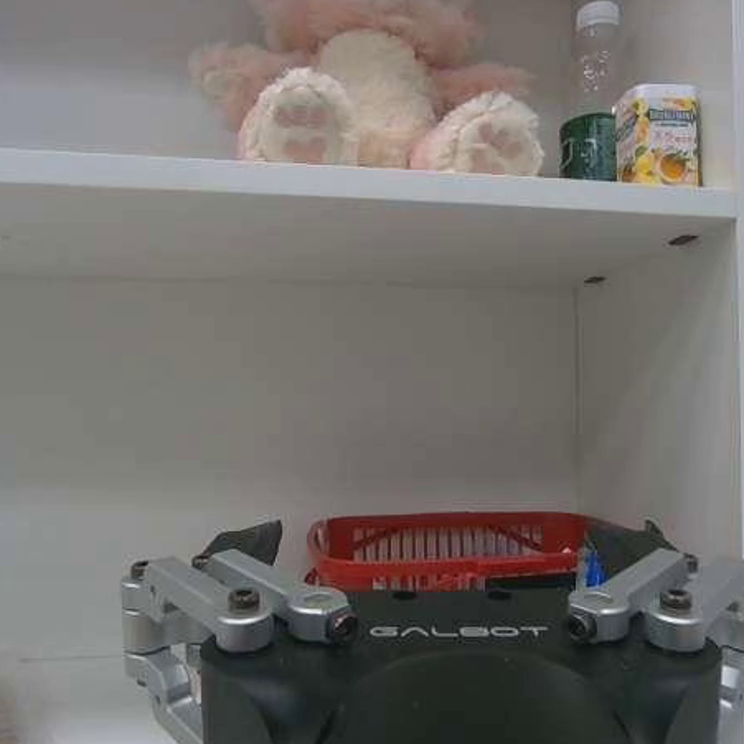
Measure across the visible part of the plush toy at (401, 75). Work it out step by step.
True size ~ 24.7 cm
Edges: (191, 65), (526, 82)
Size in pixels = sqrt((526 - 191)**2 + (82 - 65)**2) = 335 px
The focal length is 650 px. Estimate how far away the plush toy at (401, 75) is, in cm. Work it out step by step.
Depth = focal length * true size / size in pixels = 650 * 24.7 / 335 = 47.9 cm
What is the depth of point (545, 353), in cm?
61.4
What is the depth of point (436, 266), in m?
0.518
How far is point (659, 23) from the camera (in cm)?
47.4
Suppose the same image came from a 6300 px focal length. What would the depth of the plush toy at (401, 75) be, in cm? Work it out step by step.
Depth = focal length * true size / size in pixels = 6300 * 24.7 / 335 = 464.5 cm
